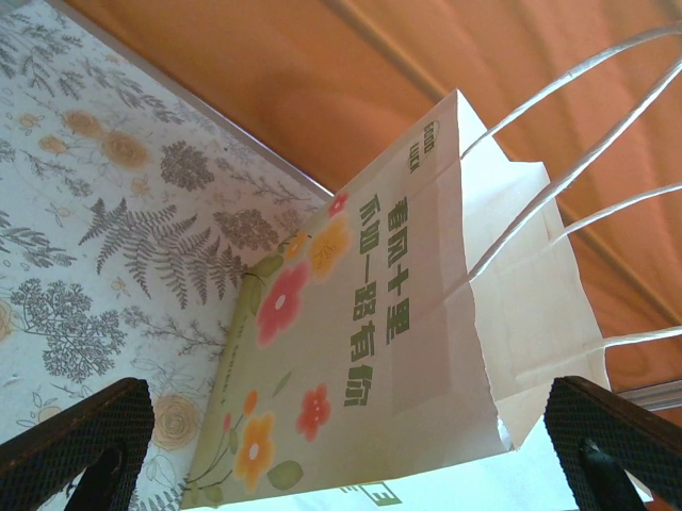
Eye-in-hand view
- the paper bag @ [373, 367] fingertip range: 10 centimeters.
